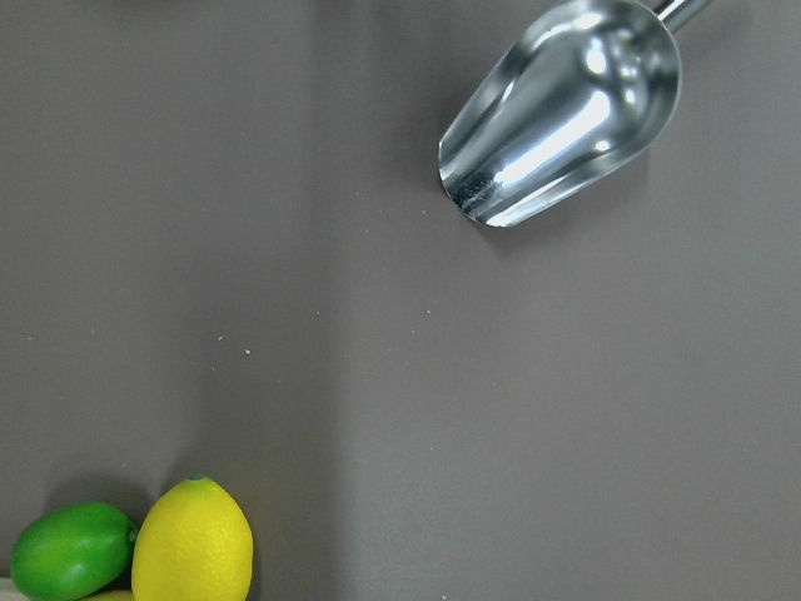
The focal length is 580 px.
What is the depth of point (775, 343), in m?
0.366
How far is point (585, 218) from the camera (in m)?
0.368
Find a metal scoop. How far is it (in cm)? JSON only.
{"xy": [580, 97], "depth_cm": 34.1}
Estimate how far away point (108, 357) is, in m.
0.371
